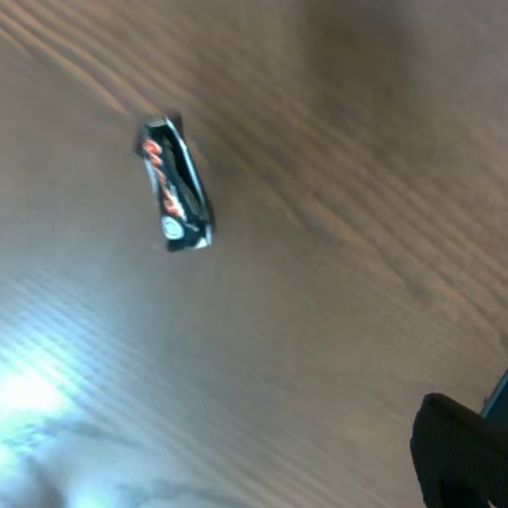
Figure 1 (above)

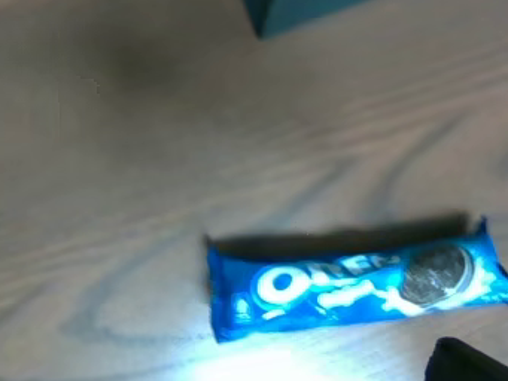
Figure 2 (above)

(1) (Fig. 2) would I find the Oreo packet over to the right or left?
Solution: right
